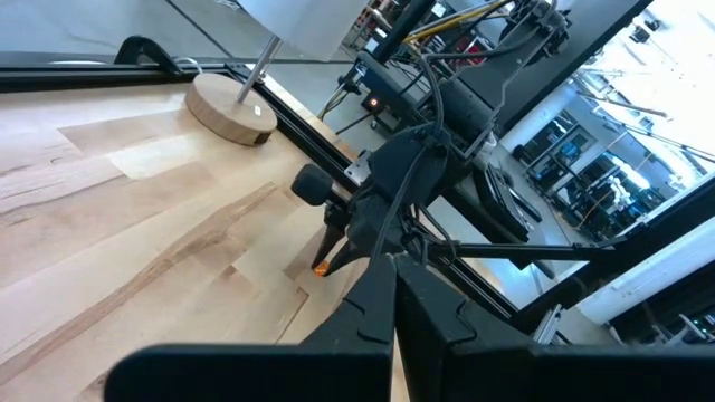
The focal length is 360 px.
Operator: depth check: the surface at x=172, y=161 vs the surface at x=593, y=139, which is farther
Robot: The surface at x=593, y=139.
